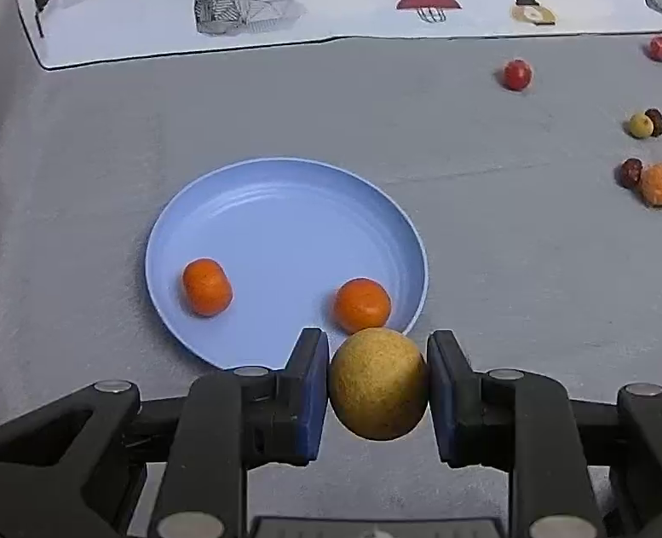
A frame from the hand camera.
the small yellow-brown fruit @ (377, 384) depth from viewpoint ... 0.13m
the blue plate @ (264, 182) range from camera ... 0.49m
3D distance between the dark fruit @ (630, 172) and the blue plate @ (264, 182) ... 0.34m
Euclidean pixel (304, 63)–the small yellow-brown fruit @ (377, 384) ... 0.54m
